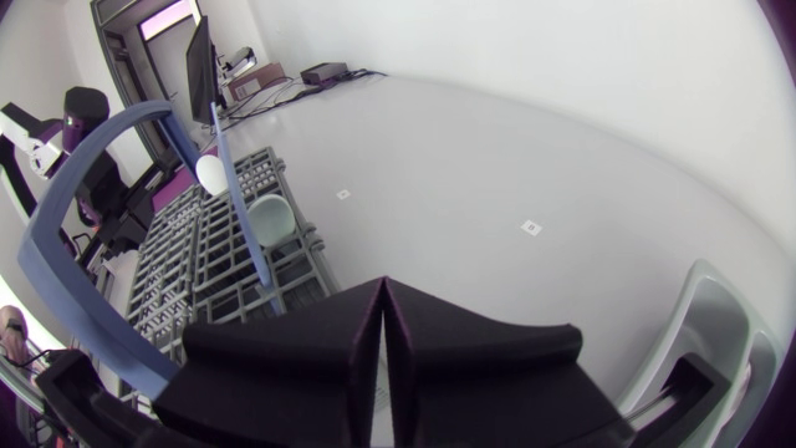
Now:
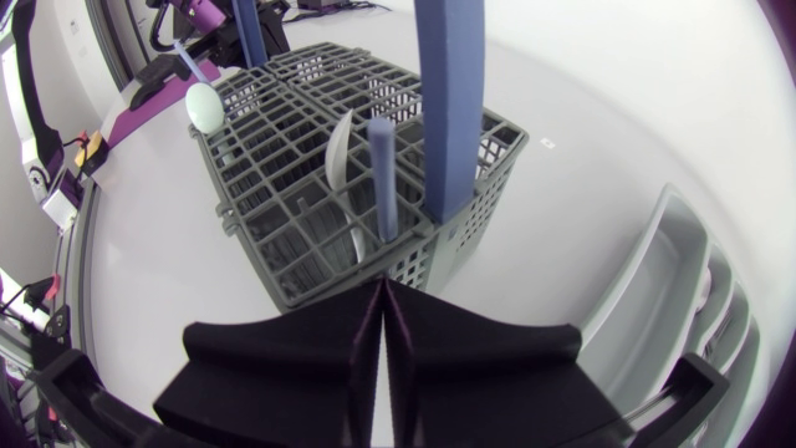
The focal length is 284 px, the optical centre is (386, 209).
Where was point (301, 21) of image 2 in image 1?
[303, 99]
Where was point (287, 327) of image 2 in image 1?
on the gripper
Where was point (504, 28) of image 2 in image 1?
[494, 74]
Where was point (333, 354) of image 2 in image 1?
on the gripper
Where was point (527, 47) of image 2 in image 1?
[523, 92]
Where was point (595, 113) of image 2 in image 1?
[605, 160]
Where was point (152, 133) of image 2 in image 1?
hidden
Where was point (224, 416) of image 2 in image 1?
on the gripper
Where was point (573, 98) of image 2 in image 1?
[578, 146]
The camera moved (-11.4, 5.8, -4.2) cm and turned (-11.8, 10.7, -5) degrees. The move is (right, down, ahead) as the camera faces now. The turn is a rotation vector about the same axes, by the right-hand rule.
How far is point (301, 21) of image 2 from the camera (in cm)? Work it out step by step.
In image 1: (303, 99)
Lens distortion: too large to triangulate
Depth by eye: about 74.8 cm
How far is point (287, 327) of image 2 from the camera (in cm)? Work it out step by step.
In image 1: it moves with the camera, so can't triangulate
Depth by eye: about 5.1 cm
